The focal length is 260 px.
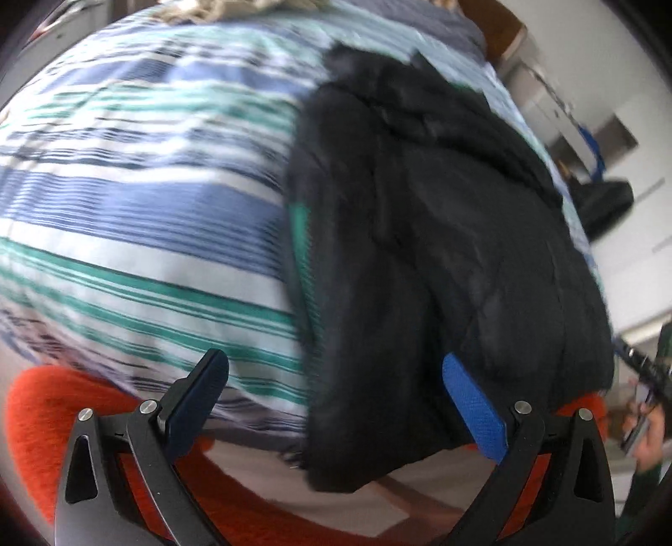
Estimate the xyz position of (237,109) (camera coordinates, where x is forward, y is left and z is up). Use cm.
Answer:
(15.8, 7.4, 13.3)

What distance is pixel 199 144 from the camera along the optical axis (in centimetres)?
13.1

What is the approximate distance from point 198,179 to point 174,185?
15mm

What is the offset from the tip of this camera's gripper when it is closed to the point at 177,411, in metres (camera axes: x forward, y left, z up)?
(-0.069, 0.048, -0.006)

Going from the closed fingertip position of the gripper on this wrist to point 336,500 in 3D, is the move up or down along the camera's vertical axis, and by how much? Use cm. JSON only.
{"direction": "down", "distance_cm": 53.4}

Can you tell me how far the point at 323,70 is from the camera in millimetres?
236

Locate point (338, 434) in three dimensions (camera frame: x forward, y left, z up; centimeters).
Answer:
(10.1, -0.2, -6.9)

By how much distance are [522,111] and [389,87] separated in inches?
69.73

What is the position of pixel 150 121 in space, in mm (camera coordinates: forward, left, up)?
(133, 141, 123)

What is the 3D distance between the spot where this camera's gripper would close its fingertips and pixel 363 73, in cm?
24.7

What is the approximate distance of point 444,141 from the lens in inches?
7.69

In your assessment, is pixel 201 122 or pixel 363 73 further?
pixel 363 73

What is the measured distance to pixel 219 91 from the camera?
0.166 m

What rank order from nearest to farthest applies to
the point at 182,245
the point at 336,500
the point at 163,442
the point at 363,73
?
the point at 163,442 → the point at 182,245 → the point at 363,73 → the point at 336,500

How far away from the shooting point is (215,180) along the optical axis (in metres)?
0.117

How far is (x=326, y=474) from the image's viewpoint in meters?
0.103

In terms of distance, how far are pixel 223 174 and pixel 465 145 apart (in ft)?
0.709

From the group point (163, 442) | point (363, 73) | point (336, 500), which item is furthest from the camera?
point (336, 500)

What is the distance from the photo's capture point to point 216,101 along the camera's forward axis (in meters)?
0.159

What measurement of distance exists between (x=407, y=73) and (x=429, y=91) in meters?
0.031

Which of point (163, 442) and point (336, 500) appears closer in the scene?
point (163, 442)

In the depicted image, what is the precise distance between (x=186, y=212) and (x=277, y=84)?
0.181 metres

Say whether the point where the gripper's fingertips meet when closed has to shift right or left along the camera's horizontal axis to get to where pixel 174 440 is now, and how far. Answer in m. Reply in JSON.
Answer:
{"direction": "left", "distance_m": 0.047}

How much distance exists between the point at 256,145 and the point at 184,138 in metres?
0.054

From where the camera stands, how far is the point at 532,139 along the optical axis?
54.3cm

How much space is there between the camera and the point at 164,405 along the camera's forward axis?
6.2cm

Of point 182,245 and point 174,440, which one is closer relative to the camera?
point 174,440
